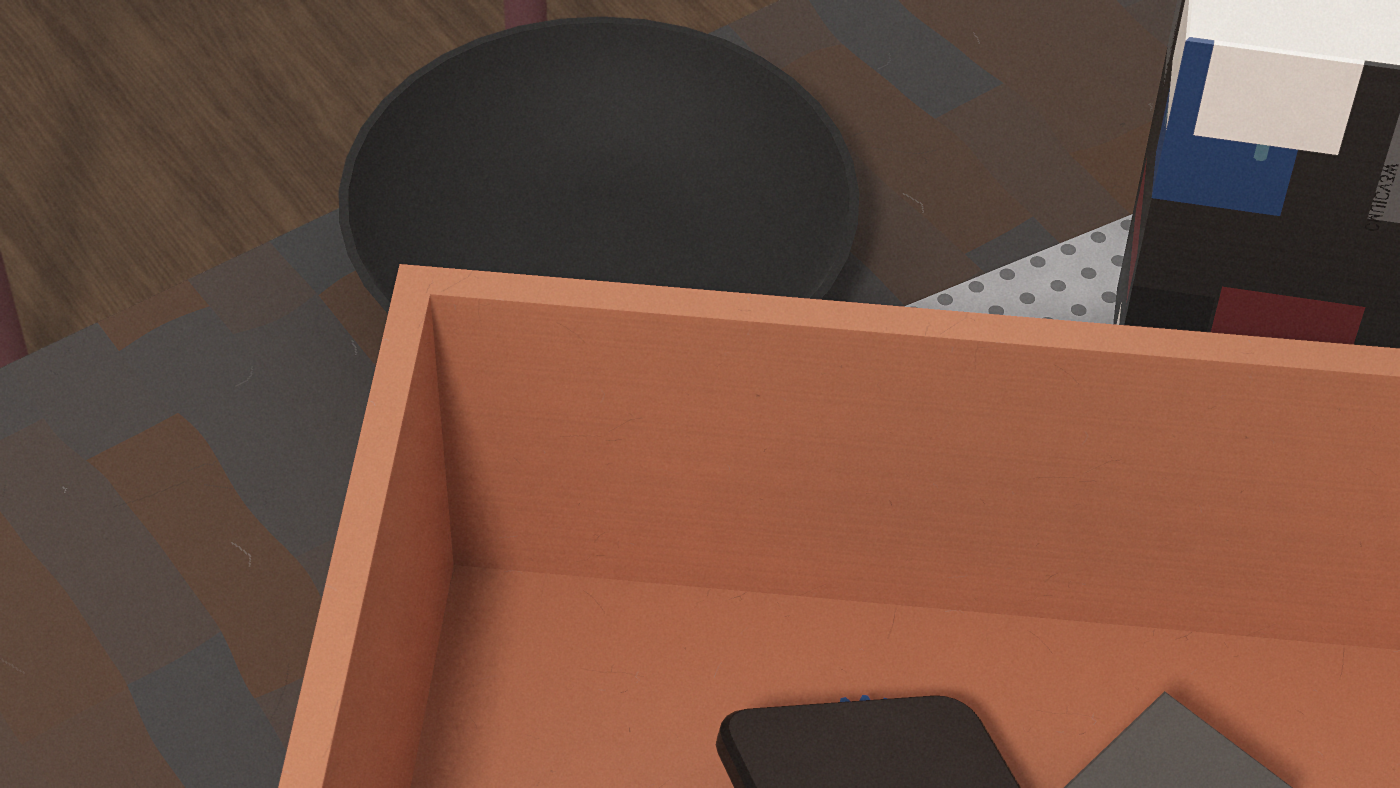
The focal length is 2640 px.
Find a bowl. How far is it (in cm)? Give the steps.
Location: (602, 165)
Endpoints: (343, 169), (849, 153)
Size in pixels = √((849 − 343)² + (169 − 153)²) = 506 px
Physical size ≈ 15.8 cm
Distance = focal length × physical size / size in pixels = 2640 × 15.8 / 506 = 82.4 cm
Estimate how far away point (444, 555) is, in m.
0.74
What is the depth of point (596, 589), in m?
0.76
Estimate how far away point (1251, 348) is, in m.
0.67
